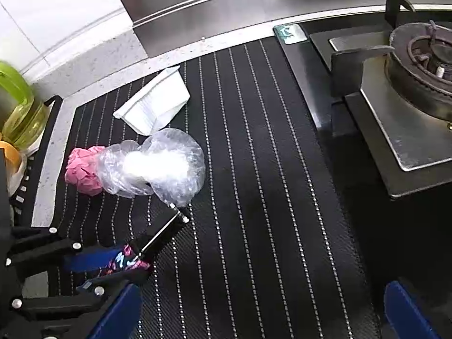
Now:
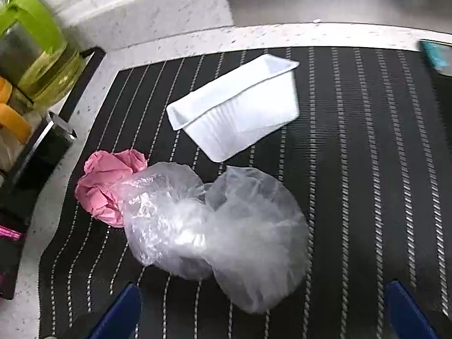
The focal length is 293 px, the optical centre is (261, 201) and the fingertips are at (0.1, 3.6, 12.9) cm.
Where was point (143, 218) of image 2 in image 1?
[108, 164]
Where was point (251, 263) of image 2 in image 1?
[173, 175]
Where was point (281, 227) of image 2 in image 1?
[185, 151]
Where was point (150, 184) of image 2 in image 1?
[110, 150]
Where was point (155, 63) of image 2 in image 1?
[100, 96]
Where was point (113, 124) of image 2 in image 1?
[81, 138]
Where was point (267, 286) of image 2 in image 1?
[185, 186]
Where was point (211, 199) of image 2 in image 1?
[144, 148]
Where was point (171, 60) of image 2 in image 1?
[111, 91]
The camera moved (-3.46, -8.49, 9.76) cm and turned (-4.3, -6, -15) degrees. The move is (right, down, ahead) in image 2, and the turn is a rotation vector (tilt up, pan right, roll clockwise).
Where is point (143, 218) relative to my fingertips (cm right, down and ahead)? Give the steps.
In image 1: (108, 164)
Lens distortion: too large to triangulate
Estimated depth ≈ 14.3 cm
Right of the camera ≈ -6.1 cm
Down from the camera ≈ 0.9 cm
From the fingertips = (right, down, depth) - fingertips = (-6.1, 0.9, 14.3) - (0.1, 3.6, 12.9) = (-6.2, -2.7, 1.4) cm
Would closing now pinch that exact spot? no
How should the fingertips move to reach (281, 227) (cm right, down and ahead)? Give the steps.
In image 1: (185, 151)
Lens distortion: small
With the camera's turn undone = (185, 151) rotated by (4.3, 6, 15) degrees = (234, 115)
Parallax in y = 115 - 227 = -112 px
Pixels from centre = 115 - 201 = -86 px
Depth = (focal length * move down - pixels from centre * move ahead) / parallax = (293 * (-8.49) - (-86) * 9.76) / (-112) = (-2487.57 - (-839.36)) / (-112) = -1648.21 / (-112) = 14.7 cm
Right of the camera = (x - centre x) * depth / focal length = (281 - 261) * 14.7 / 293 = 1.0 cm
Down from the camera = (y - centre y) * depth / focal length = (227 - 201) * 14.7 / 293 = 1.3 cm
From the fingertips = (right, down, depth) - fingertips = (1.0, 1.3, 14.7) - (0.1, 3.6, 12.9) = (0.9, -2.3, 1.8) cm
Would closing now pinch that exact spot? no
